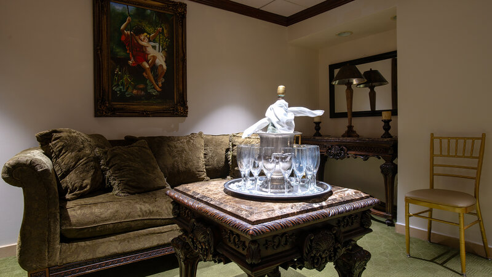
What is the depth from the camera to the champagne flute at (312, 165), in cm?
152.5
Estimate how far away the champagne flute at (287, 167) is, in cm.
149.2
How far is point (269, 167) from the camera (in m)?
1.478
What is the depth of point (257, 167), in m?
1.530
